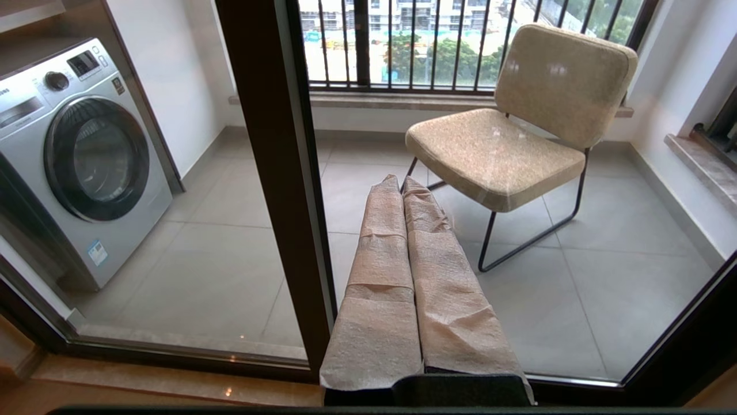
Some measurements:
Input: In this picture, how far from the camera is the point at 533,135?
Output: It's about 158 cm away.
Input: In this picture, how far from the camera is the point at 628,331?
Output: It's about 132 cm away.
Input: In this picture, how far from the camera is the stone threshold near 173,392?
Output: It's about 120 cm away.
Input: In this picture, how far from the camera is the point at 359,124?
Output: It's about 215 cm away.
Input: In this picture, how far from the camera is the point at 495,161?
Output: It's about 144 cm away.
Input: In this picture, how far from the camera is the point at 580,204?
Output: It's about 173 cm away.
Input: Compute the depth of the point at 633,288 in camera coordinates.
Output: Roughly 145 cm.
